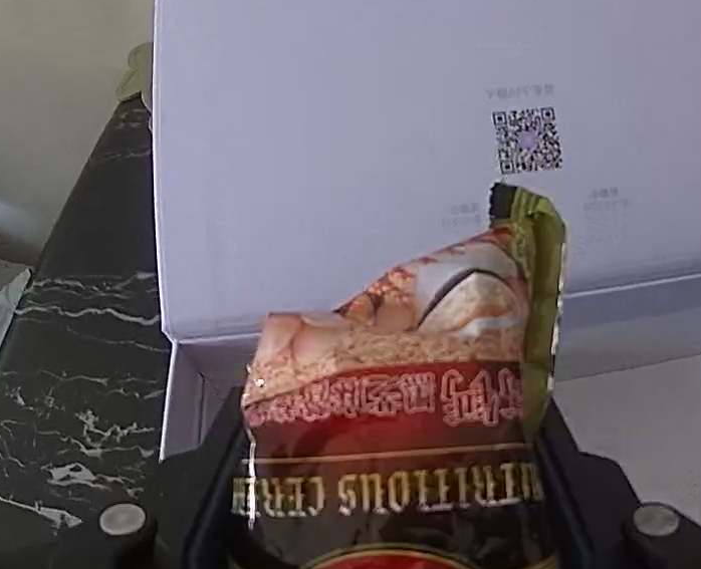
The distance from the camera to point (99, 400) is 240 mm.
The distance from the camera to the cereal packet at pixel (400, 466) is 77 mm.
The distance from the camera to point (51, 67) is 500 mm.
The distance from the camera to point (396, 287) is 99 mm.
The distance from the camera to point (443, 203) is 173 mm.
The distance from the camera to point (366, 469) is 77 mm.
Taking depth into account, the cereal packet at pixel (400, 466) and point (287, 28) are 148 mm apart.
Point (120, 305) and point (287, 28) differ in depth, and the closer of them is point (287, 28).
